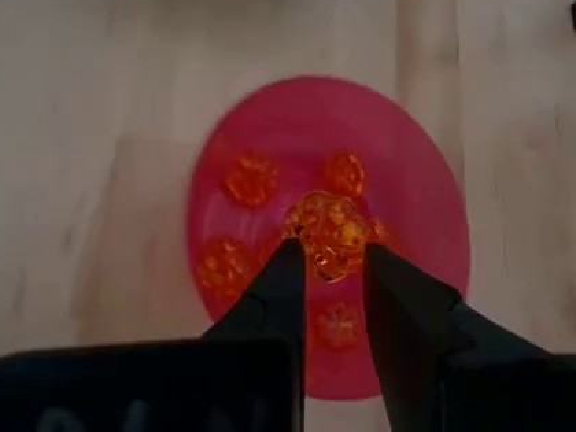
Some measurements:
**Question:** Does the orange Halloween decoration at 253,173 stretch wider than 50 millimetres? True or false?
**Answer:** False

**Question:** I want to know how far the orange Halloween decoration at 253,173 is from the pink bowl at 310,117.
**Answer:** 4 centimetres

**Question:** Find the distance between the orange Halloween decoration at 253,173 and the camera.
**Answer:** 19 centimetres

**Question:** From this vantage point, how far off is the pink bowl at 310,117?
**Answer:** 21 centimetres

